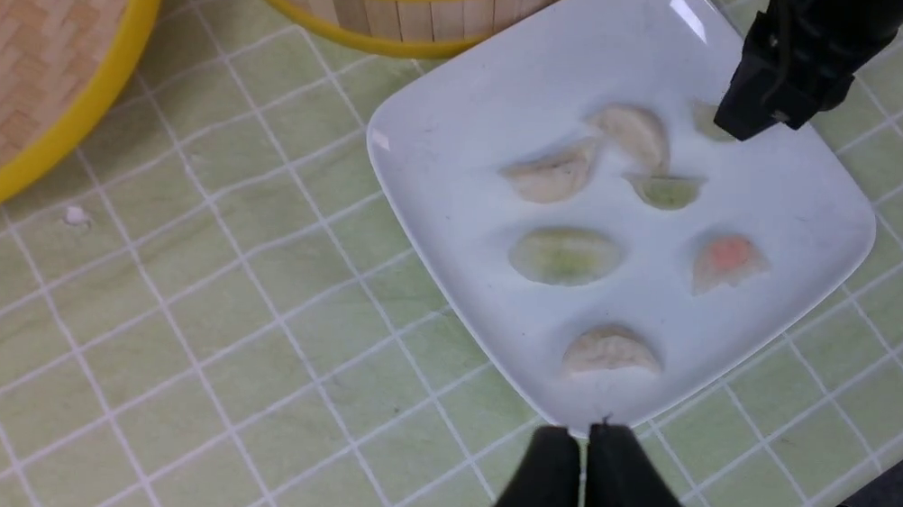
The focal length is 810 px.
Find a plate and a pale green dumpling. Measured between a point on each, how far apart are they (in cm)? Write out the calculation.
Plate: at (633, 44), depth ≈ 50.5 cm
Pale green dumpling: at (669, 193), depth ≈ 47.1 cm
Gap across the image ≈ 9.8 cm
Depth gap = 50.5 − 47.1 = 3.4 cm
Total distance = √(gap across the image² + depth gap²) = √(9.8² + 3.4²) = 10.4 cm
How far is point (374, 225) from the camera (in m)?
0.463
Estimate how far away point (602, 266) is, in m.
0.461
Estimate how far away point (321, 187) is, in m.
0.466
